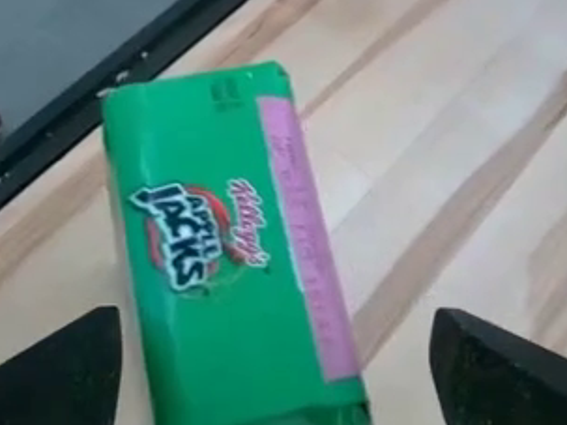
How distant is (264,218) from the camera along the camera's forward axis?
106 millimetres

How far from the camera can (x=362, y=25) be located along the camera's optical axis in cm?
29.1

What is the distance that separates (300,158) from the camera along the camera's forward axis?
0.11 m

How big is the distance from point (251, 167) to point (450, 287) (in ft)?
0.53

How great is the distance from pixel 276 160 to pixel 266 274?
0.85 inches

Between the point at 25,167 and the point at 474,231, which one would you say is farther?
the point at 474,231

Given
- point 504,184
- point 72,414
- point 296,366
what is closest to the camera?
point 72,414

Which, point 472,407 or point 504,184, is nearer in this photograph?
point 472,407

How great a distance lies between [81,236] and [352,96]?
0.437 ft

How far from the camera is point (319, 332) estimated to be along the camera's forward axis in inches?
3.97

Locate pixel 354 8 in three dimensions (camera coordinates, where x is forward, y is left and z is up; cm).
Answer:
(29.4, -3.3, 9.7)

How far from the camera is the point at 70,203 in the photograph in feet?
0.76

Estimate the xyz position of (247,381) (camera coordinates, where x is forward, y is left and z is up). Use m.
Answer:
(0.096, 0.006, -0.027)

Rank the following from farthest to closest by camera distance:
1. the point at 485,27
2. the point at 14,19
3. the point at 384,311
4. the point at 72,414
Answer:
the point at 14,19
the point at 485,27
the point at 384,311
the point at 72,414

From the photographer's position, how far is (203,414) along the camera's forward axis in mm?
93

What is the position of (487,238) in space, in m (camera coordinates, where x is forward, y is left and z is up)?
(0.260, -0.084, -0.011)

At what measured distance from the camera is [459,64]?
0.29 m

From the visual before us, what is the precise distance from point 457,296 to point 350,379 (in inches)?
6.24

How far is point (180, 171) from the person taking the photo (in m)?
0.11

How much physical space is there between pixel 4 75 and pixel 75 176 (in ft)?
3.38

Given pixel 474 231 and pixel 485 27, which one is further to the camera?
pixel 485 27

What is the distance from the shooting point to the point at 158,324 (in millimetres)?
98

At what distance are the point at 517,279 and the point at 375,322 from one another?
64mm
